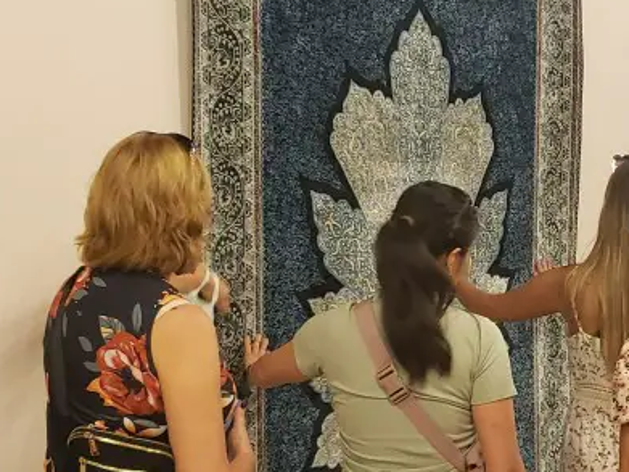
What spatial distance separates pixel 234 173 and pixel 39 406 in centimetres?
70

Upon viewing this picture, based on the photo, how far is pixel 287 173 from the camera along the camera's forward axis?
118 inches

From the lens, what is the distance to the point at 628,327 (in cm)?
267

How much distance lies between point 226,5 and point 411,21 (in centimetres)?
69

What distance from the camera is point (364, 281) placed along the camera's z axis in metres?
3.24

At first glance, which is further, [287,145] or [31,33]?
[287,145]

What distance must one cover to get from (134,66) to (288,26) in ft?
1.45

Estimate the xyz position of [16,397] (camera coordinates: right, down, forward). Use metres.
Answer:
(-0.61, 0.33, 2.49)

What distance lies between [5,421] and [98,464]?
0.62 meters

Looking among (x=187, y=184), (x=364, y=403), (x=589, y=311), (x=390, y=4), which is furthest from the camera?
(x=390, y=4)

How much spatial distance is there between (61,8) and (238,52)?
1.48ft

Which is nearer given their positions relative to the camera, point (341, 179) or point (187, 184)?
point (187, 184)

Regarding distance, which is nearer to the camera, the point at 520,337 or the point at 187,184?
the point at 187,184

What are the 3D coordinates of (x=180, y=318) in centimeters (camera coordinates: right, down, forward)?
(-20, 13, 188)

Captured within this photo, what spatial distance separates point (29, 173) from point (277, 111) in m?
0.69

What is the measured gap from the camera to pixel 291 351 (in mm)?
2558

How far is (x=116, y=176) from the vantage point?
1.93m

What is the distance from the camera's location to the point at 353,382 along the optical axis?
2.31 m

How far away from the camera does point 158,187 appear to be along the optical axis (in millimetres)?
1918

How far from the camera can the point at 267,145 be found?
294 centimetres

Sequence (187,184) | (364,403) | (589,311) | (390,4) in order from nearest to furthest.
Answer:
(187,184), (364,403), (589,311), (390,4)

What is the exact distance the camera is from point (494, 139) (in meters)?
3.61

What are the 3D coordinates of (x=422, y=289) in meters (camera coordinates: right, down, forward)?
(0.20, 0.10, 2.25)
